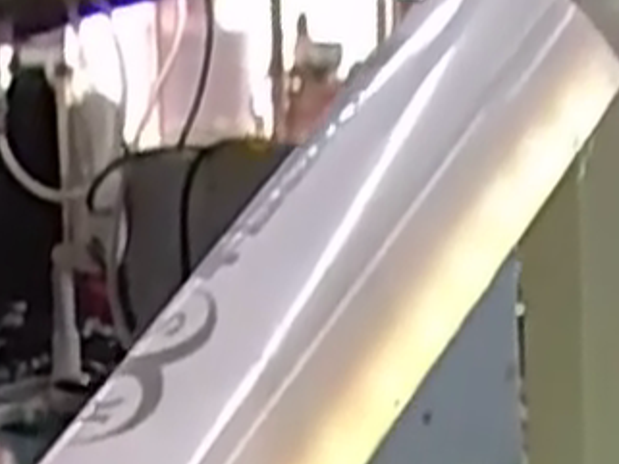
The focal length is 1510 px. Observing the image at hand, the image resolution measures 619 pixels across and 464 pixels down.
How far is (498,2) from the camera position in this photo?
15.4 cm

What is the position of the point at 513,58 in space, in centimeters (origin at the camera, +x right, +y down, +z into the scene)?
(1.9, -1.7, 14.9)

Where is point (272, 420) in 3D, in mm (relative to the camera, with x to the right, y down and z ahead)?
(-3, 15, 119)

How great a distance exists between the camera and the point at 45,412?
1.535 meters

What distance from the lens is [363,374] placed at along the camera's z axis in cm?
12.4

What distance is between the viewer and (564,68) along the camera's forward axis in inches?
5.89

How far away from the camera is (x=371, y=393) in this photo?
0.124 meters

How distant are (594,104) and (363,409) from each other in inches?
1.57

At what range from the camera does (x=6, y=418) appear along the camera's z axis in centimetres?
159.0

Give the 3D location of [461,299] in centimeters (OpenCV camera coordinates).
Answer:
(1.3, 0.6, 12.9)

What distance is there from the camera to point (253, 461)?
0.119 m

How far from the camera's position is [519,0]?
151 mm

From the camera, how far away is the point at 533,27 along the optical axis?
0.150 m
